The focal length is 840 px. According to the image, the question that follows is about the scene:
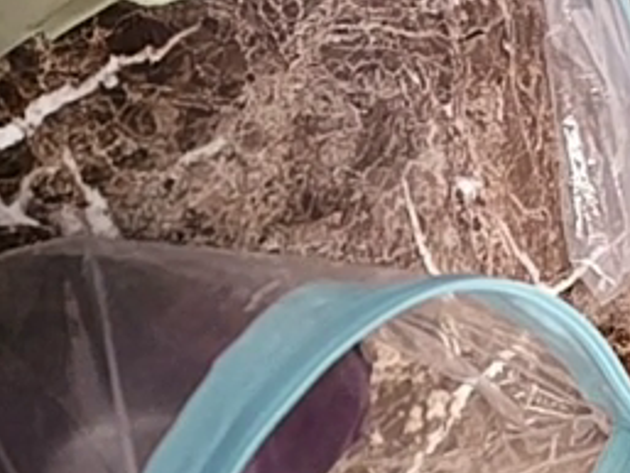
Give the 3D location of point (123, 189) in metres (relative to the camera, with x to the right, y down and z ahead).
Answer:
(-0.052, -0.013, 0.224)

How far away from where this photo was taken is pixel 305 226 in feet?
0.878

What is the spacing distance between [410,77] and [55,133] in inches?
5.88

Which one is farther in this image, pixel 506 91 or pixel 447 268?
pixel 506 91

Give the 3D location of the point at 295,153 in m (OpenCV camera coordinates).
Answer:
(-0.006, -0.026, 0.268)

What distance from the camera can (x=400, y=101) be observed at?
0.307 m

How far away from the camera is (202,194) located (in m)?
0.242

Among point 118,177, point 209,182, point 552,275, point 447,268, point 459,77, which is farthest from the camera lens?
point 552,275

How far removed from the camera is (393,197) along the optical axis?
0.979 ft

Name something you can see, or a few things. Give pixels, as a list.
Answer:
- dark purple eggplant (307, 425)

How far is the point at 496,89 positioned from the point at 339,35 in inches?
3.69

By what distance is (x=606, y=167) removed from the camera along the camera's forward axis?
15.81 inches

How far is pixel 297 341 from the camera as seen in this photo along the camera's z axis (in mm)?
94

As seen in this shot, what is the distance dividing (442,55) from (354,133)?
6.6cm

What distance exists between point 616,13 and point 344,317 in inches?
15.77

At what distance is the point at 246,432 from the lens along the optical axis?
0.282ft

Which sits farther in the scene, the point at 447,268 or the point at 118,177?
the point at 447,268

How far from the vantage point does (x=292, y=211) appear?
0.870ft
